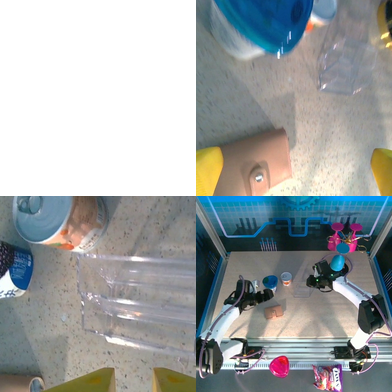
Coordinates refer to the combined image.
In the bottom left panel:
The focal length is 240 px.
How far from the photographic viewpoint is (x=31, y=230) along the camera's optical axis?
0.771ft

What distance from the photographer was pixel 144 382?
230mm

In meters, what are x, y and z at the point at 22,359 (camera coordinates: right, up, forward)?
(-0.099, -0.088, 0.329)

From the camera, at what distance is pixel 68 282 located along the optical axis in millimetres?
288

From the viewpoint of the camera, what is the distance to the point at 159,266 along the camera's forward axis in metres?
0.222

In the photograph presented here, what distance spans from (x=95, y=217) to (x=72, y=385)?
19.6cm

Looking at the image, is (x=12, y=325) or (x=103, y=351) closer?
(x=103, y=351)

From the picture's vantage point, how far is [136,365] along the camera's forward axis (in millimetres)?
235

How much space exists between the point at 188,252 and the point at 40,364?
225mm

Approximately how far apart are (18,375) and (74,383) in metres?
0.267

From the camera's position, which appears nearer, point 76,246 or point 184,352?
point 184,352

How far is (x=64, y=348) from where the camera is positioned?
0.288m

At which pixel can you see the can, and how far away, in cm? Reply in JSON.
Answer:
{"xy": [57, 205], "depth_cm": 21.8}

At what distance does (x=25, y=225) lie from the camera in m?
0.239

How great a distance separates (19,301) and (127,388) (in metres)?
0.187

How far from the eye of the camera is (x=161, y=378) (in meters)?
0.076

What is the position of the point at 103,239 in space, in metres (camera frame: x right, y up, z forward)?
(0.006, 0.060, 0.261)

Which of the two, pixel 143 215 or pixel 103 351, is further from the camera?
pixel 103 351
